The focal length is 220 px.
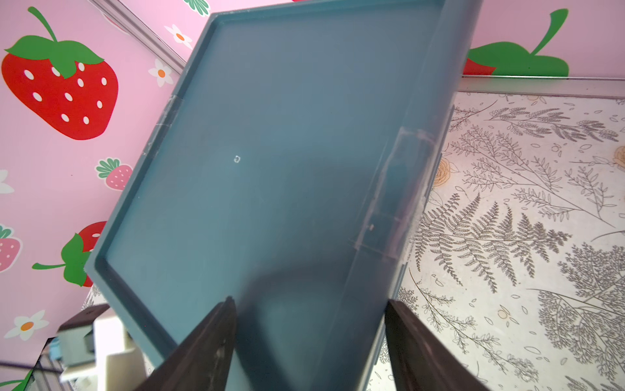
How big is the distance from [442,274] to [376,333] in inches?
8.47

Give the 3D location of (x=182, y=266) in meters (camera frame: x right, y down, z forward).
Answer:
(-0.073, 0.040, 0.128)

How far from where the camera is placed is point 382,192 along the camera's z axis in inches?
3.67

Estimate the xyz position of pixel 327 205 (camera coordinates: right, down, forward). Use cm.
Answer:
(0.9, 0.6, 10.4)

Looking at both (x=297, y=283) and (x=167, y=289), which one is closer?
(x=297, y=283)

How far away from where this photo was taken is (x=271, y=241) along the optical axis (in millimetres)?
111

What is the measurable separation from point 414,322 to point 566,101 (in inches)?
13.41

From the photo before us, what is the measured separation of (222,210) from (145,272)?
0.213 feet

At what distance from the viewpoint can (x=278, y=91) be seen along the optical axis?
0.137 meters

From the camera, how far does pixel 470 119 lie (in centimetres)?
28.8

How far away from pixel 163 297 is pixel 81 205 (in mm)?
615

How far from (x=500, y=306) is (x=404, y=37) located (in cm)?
26.6

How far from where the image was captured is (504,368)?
0.215 m

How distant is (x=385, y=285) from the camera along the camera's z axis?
0.090 m

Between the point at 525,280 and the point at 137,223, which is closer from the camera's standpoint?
the point at 137,223

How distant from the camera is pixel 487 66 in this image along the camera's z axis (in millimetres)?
297

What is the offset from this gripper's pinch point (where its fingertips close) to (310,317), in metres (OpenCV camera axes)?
(0.000, 0.001, 0.001)

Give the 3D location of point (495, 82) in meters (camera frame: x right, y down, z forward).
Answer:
(0.250, -0.135, 0.292)

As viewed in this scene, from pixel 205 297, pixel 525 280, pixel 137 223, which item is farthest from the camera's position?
pixel 525 280

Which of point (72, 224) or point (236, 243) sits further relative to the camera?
point (72, 224)

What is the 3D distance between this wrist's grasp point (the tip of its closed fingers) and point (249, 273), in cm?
3.6

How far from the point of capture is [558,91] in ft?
0.853

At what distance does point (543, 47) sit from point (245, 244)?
0.380 m

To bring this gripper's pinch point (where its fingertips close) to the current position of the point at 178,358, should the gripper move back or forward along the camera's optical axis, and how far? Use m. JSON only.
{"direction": "back", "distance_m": 0.031}

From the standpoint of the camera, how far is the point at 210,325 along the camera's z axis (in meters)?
0.078

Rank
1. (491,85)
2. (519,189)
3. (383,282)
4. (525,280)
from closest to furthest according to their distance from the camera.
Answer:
(383,282) < (525,280) < (519,189) < (491,85)

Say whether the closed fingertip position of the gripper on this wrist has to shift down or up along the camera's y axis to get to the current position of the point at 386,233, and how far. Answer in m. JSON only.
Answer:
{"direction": "up", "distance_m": 0.035}
